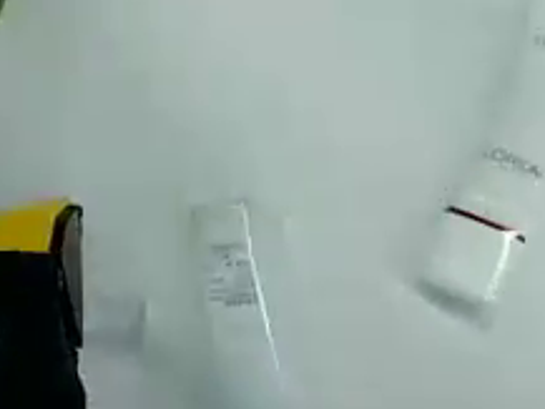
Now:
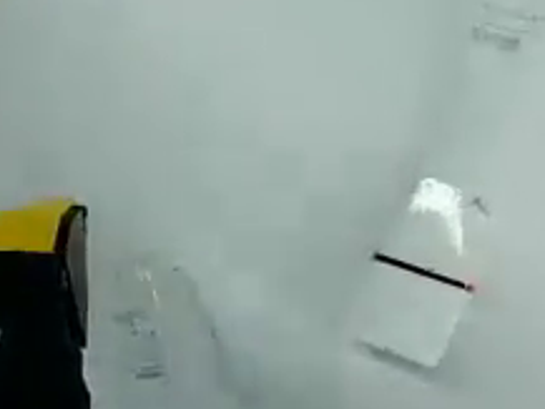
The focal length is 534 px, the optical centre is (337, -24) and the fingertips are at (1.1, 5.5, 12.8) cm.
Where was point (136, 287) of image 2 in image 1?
[233, 221]
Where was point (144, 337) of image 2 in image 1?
[238, 266]
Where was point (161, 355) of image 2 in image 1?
[251, 284]
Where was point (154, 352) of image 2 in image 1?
[245, 281]
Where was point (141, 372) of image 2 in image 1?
[230, 300]
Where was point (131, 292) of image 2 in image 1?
[228, 225]
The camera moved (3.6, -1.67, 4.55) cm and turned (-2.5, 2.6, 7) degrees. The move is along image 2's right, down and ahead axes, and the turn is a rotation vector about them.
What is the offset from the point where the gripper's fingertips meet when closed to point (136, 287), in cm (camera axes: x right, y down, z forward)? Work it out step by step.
In image 1: (233, 221)
Lens distortion: too large to triangulate
Depth: about 17.8 cm
Right of the camera: about -8.1 cm
Down from the camera: about 12.6 cm
From the fingertips = (right, down, depth) - fingertips = (-8.1, 12.6, 17.8) - (1.1, 5.5, 12.8) = (-9.2, 7.1, 5.0) cm
Is that point where the fingertips would close? no
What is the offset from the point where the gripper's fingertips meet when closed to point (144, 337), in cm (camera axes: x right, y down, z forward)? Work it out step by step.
In image 1: (238, 266)
Lens distortion: too large to triangulate
Depth: about 16.4 cm
Right of the camera: about -7.6 cm
Down from the camera: about 14.2 cm
From the fingertips = (right, down, depth) - fingertips = (-7.6, 14.2, 16.4) - (1.1, 5.5, 12.8) = (-8.7, 8.7, 3.6) cm
Is that point where the fingertips would close? no
